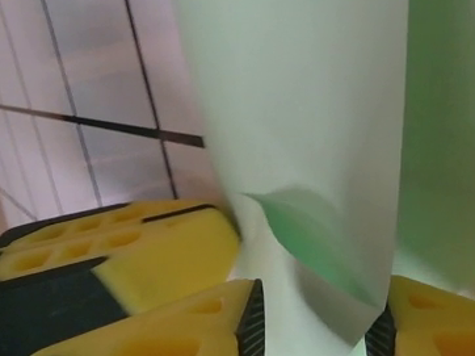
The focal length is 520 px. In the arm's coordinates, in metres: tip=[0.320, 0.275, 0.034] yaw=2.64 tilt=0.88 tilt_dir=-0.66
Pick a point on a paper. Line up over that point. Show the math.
Paper: pixel (305, 54)
Spot straight below the gripper: (393, 257)
Gap right in the picture ~ -0.027 m
Gap up in the picture ~ 0.038 m
Picture right, in the arm's axes = (cos(yaw), sin(yaw)) = (cos(2.64), sin(2.64)) = (-0.877, 0.481)
Picture up, in the arm's axes = (-sin(yaw), cos(yaw)) = (-0.481, -0.877)
Move = gap right * picture right + gap up * picture up = -0.027 * (-0.877, 0.481) + 0.038 * (-0.481, -0.877) = (0.005, -0.046) m
New position = tip + move = (0.320, 0.275) + (0.005, -0.046) = (0.325, 0.229) m
Length of the move = sqrt(0.005**2 + (-0.046)**2) = 0.046 m
Already lined up (within 0.02 m)? 0.046 >= 0.02, so no
